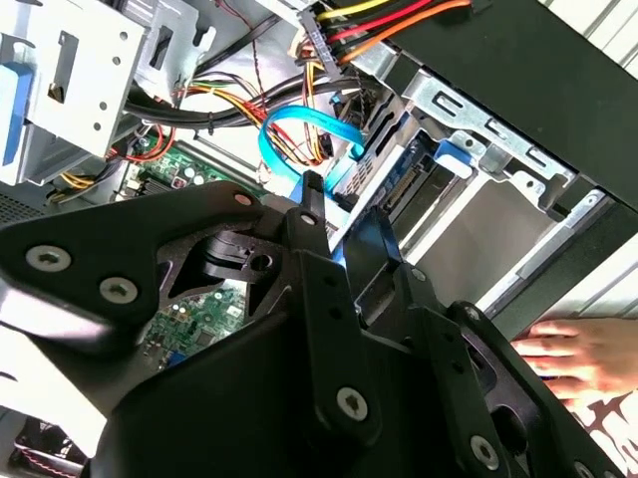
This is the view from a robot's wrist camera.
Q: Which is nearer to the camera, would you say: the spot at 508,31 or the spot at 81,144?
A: Should be the spot at 508,31.
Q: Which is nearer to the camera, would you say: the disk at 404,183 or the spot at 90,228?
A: Should be the spot at 90,228.
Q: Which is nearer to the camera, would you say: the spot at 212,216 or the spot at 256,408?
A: Should be the spot at 256,408.
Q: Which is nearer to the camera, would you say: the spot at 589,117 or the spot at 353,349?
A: Should be the spot at 353,349.
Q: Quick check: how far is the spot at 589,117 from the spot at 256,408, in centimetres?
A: They're about 15.8 cm apart.
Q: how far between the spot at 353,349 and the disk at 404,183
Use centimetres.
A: approx 12.5 cm
